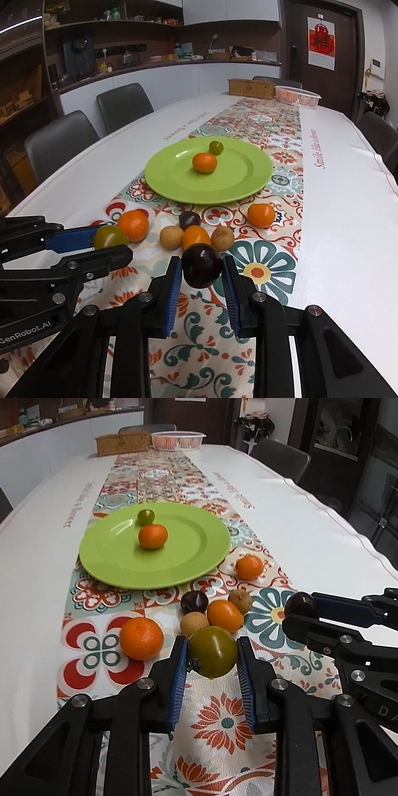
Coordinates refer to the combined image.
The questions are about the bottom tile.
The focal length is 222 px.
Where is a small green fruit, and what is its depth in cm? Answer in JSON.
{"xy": [145, 516], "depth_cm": 33.7}
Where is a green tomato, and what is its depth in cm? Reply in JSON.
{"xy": [212, 655], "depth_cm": 11.0}
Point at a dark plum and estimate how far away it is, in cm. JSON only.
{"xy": [299, 603], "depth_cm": 14.5}
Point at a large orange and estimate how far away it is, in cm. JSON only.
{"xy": [141, 638], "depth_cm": 17.6}
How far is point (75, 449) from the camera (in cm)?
139.2
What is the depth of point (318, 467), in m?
1.82
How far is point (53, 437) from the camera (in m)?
1.21
